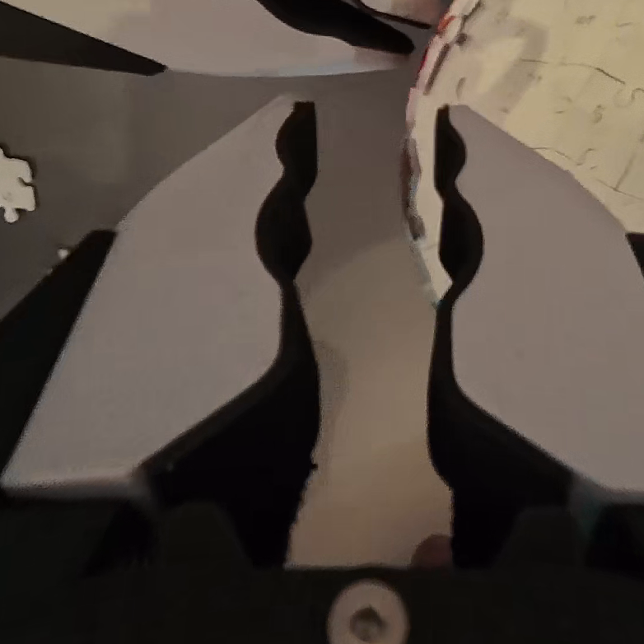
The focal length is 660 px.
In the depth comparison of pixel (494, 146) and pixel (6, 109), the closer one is pixel (494, 146).
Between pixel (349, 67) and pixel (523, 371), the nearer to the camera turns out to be pixel (523, 371).
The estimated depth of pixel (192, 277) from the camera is 0.087 m.
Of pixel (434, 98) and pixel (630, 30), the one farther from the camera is pixel (630, 30).
